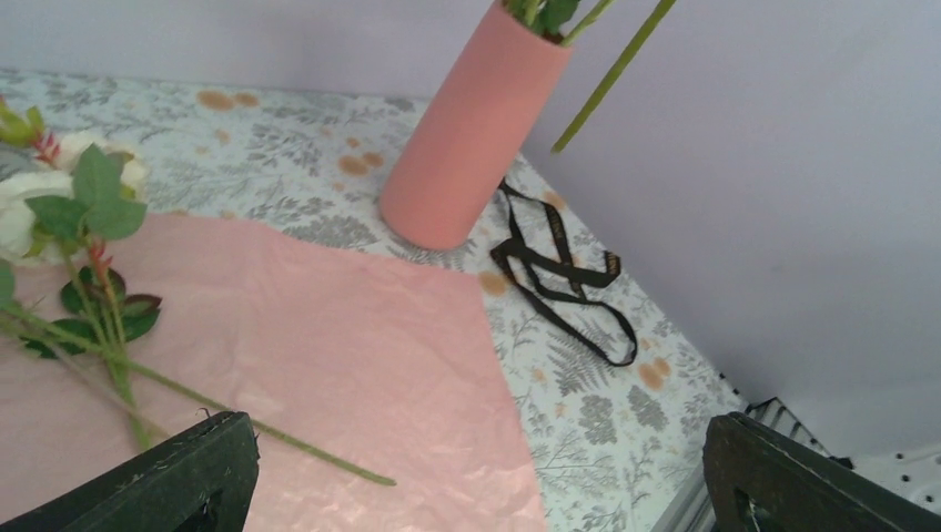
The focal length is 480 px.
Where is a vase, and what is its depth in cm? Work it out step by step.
Position in the image: (465, 143)
Opposite edges: (407, 240), (531, 33)
Span in pixels = sqrt((531 - 407)**2 + (240 - 33)**2) = 241 px
Real span ~ 26.3 cm
Depth = focal length * real span / span in pixels = 480 * 26.3 / 241 = 52.4 cm
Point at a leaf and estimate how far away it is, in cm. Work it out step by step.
Position in the image: (60, 211)
Opposite edges: (48, 231), (59, 196)
Span in pixels = sqrt((59 - 48)**2 + (231 - 196)**2) = 37 px
Real span ~ 2.7 cm
Depth = focal length * real span / span in pixels = 480 * 2.7 / 37 = 35.0 cm
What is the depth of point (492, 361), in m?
0.52
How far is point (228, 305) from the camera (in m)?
0.41
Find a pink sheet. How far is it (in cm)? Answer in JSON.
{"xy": [331, 338], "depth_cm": 44.6}
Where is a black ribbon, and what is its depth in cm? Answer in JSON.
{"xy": [511, 248], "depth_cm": 66.7}
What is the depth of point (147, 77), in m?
0.55
